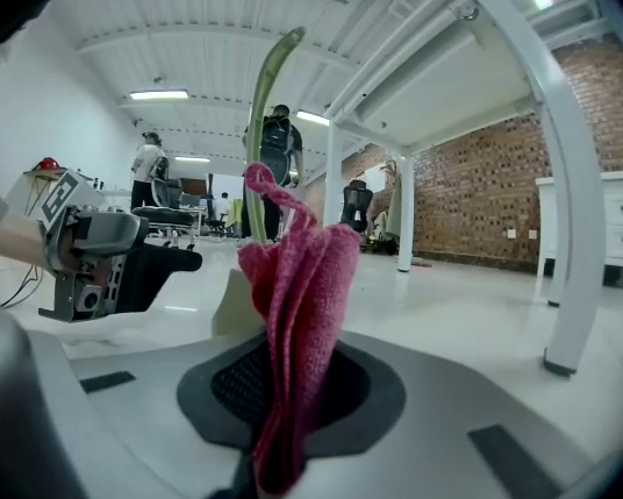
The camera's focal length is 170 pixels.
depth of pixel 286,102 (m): 2.9
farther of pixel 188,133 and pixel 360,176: pixel 188,133
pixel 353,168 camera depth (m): 4.0
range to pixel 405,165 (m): 0.9
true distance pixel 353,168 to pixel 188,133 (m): 4.7
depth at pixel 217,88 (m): 2.3
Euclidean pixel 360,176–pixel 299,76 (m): 2.1
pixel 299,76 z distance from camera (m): 2.2
